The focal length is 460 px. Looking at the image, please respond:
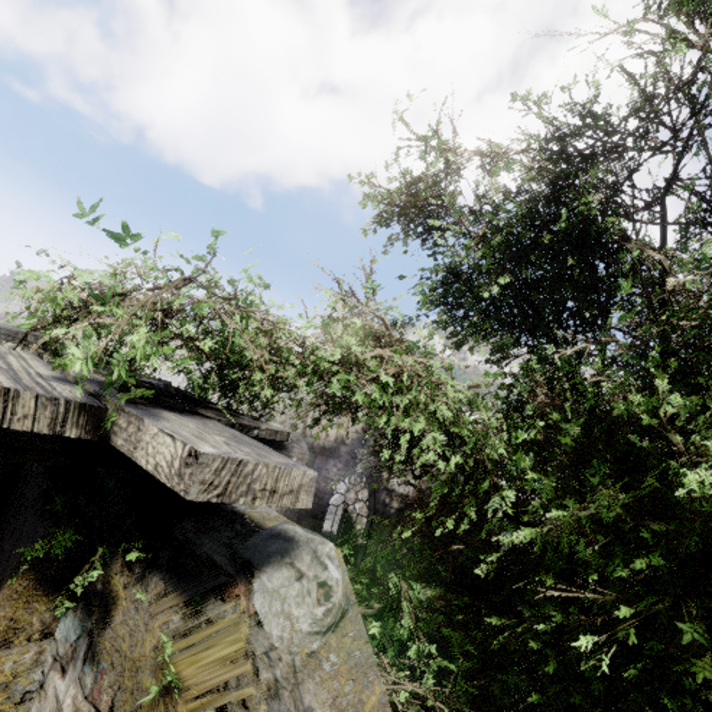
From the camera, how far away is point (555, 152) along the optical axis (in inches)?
192

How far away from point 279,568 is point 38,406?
1216 millimetres

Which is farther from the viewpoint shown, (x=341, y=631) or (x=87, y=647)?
(x=87, y=647)

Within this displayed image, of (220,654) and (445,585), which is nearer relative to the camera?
(220,654)

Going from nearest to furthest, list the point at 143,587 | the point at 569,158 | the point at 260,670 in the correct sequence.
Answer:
the point at 260,670 → the point at 143,587 → the point at 569,158

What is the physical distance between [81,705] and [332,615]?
157 centimetres

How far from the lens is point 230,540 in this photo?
2257 mm

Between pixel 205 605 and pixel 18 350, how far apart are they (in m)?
1.68

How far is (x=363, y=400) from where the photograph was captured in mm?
4022

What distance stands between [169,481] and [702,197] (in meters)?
5.36

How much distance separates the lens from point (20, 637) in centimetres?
238

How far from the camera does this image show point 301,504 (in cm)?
175

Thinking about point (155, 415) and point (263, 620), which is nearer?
point (155, 415)

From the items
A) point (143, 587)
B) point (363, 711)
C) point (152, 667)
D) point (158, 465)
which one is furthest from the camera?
point (143, 587)

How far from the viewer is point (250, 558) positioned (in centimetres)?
215

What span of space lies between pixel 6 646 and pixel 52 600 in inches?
11.4

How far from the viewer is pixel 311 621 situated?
6.61ft

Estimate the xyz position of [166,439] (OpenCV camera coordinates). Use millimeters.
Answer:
(-643, 289, 1533)

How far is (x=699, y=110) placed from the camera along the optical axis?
12.9 ft

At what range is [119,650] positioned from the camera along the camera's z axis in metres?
2.22

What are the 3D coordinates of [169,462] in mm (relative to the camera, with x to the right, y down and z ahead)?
(-616, 357, 1488)

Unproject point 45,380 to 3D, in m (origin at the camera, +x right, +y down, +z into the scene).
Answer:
(-1.30, 0.11, 1.90)

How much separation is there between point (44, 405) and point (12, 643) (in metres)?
1.73
